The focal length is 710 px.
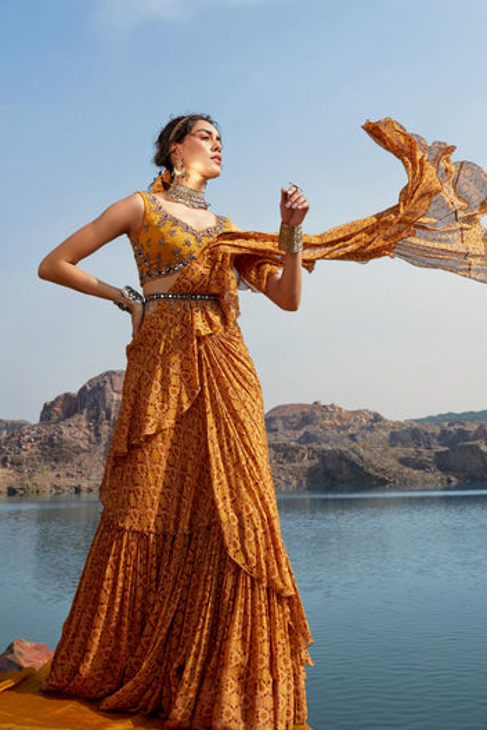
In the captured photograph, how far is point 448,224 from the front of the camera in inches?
141

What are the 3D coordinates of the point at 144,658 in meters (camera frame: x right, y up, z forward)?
(-0.38, -1.13, 2.83)

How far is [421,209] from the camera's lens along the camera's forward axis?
3.46 m

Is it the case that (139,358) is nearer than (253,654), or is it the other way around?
(253,654)

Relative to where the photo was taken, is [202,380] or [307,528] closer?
[202,380]

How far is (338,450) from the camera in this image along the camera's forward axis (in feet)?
160

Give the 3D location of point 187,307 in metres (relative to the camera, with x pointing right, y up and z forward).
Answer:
(-0.25, 0.26, 3.18)

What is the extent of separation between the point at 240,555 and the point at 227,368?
78 centimetres

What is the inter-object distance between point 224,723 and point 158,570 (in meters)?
0.63

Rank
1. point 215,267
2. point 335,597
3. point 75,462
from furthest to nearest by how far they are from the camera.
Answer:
point 75,462
point 335,597
point 215,267

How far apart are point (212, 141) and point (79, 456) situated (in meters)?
54.3

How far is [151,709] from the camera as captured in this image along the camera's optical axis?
2756 millimetres

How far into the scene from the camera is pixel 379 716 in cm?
560

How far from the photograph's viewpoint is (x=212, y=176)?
343cm

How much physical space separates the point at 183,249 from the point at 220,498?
111 cm

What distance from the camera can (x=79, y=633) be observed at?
2.98 metres

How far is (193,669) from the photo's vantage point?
2680 millimetres

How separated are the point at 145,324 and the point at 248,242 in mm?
601

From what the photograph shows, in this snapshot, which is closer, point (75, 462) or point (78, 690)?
point (78, 690)

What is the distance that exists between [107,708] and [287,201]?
82.5 inches

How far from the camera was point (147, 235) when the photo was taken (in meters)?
3.20

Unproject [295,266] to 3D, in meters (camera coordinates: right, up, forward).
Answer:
(0.23, 0.44, 3.10)

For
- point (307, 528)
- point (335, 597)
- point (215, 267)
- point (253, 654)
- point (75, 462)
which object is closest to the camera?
point (253, 654)
